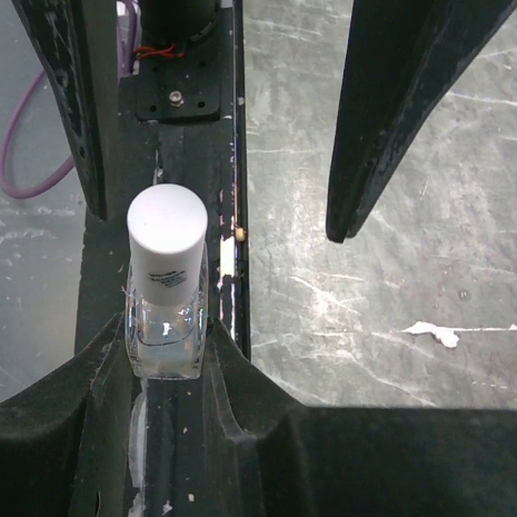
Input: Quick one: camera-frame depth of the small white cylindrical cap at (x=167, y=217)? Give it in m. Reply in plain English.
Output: 0.093 m or so.
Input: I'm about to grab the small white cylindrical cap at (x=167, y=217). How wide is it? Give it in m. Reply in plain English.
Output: Approximately 0.014 m.
